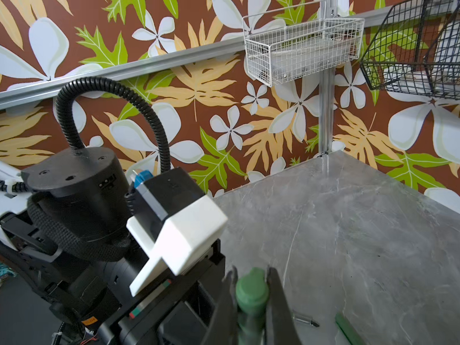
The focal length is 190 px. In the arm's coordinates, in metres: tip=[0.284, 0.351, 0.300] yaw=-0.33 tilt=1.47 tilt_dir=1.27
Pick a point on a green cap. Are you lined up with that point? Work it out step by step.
Green cap: at (252, 288)
Where the gripper would land if it went straight down: (243, 282)
Offset right in the picture ≈ 0.007 m
Offset up in the picture ≈ -0.011 m
Picture right, in the arm's axes = (cos(yaw), sin(yaw)) = (cos(-0.33), sin(-0.33)) = (0.946, -0.324)
Picture up, in the arm's axes = (-sin(yaw), cos(yaw)) = (0.324, 0.946)
Move = offset right * picture right + offset up * picture up = 0.007 * (0.946, -0.324) + (-0.011) * (0.324, 0.946) = (0.003, -0.013) m
New position = tip + move = (0.284, 0.351) + (0.003, -0.013) = (0.287, 0.338) m
Length of the move = sqrt(0.003^2 + (-0.013)^2) = 0.013 m
Lined up (within 0.02 m)? 0.013 < 0.02, so yes
